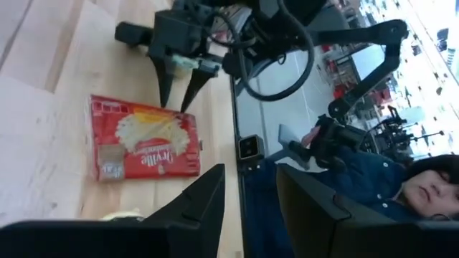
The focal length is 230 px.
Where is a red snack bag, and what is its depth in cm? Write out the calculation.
Position in the image: (144, 135)
Edges: (143, 104), (146, 177)
Span in pixels = √((146 − 143)² + (177 − 104)²) = 73 px
Actual span ≈ 9.7 cm
Depth = focal length × actual span / span in pixels = 230 × 9.7 / 73 = 30.6 cm
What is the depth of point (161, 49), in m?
0.301
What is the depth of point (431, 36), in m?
3.124
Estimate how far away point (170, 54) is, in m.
0.321
